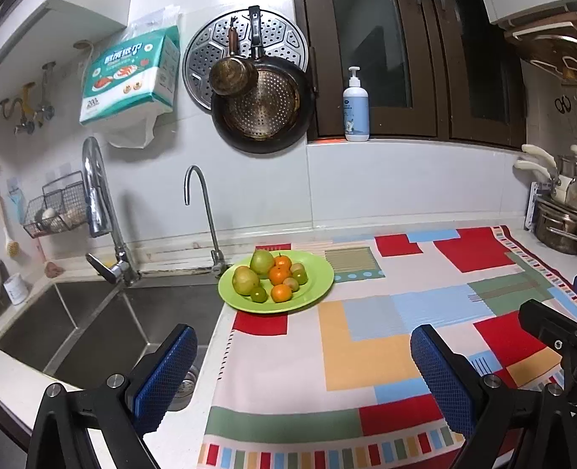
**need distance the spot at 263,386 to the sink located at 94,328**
Approximately 427 mm.

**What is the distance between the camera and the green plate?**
Approximately 468 mm.

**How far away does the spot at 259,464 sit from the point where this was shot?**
Approximately 175 mm.

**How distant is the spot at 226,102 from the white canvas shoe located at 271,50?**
Can't see any white canvas shoe.

